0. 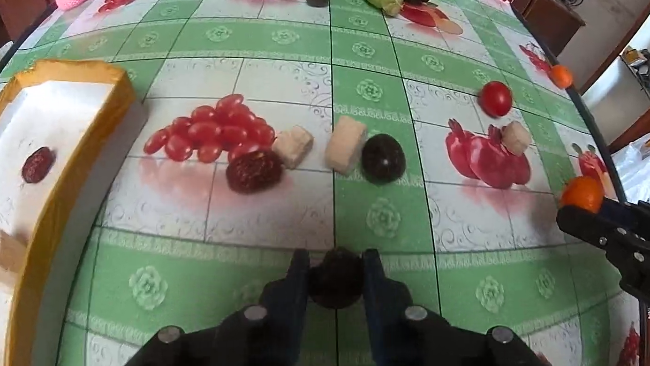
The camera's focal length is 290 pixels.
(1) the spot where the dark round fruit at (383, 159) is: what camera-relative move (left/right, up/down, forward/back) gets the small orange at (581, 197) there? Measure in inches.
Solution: Left 5.1 inches, up 0.9 inches, forward 0.9 inches.
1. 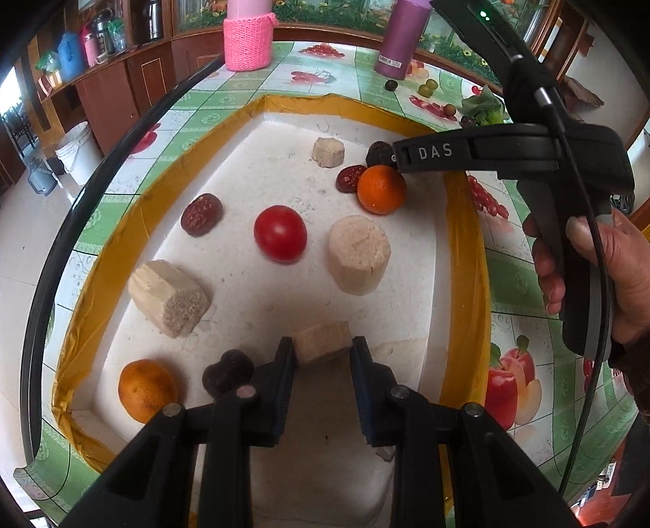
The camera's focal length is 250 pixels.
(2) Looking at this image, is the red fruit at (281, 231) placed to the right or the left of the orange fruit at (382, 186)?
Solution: Left.
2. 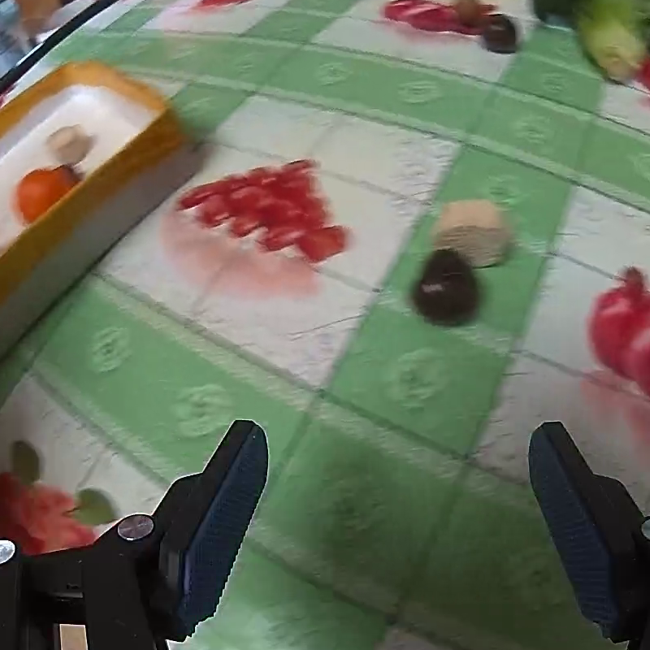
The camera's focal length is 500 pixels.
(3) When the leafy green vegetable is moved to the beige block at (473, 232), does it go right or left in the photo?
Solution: Left.
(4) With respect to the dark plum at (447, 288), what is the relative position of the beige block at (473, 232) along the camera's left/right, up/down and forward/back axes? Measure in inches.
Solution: Right 0.4 inches, up 0.8 inches, forward 0.3 inches.
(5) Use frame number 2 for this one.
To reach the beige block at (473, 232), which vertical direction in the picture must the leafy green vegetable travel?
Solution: Down.
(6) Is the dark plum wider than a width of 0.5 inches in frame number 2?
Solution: Yes.
